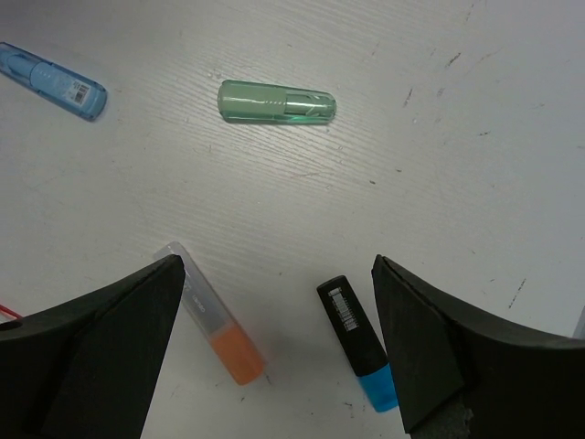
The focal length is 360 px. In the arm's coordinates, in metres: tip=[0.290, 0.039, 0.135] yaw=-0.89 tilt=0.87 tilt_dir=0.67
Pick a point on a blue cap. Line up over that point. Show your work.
Blue cap: at (377, 384)
Going straight down, the gripper lands at: (283, 243)
Error right in the picture ≈ 0.071 m
Error up in the picture ≈ -0.104 m
Picture right, in the arm's axes = (cos(yaw), sin(yaw)) = (cos(-0.89), sin(-0.89)) = (0.629, -0.777)
Picture up, in the arm's axes = (-sin(yaw), cos(yaw)) = (0.777, 0.629)
Move = error right × picture right + error up × picture up = 0.071 × (0.629, -0.777) + (-0.104) × (0.777, 0.629) = (-0.036, -0.121) m
New position = tip + move = (0.290, 0.039) + (-0.036, -0.121) = (0.254, -0.082) m
Length of the move = √((-0.036)² + (-0.121)²) = 0.126 m
Lined up to begin with (within 0.02 m)? 0.126 ≥ 0.02, so no
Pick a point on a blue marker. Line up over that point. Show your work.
Blue marker: at (74, 91)
Going straight down, the gripper lands at: (283, 243)
Error right in the picture ≈ -0.150 m
Error up in the picture ≈ 0.109 m
Picture right, in the arm's axes = (cos(yaw), sin(yaw)) = (cos(-0.89), sin(-0.89)) = (0.629, -0.777)
Picture up, in the arm's axes = (-sin(yaw), cos(yaw)) = (0.777, 0.629)
Move = error right × picture right + error up × picture up = -0.150 × (0.629, -0.777) + 0.109 × (0.777, 0.629) = (-0.010, 0.185) m
New position = tip + move = (0.290, 0.039) + (-0.010, 0.185) = (0.280, 0.224) m
Length of the move = √((-0.010)² + 0.185²) = 0.185 m
Lined up to begin with (within 0.02 m)? 0.185 ≥ 0.02, so no
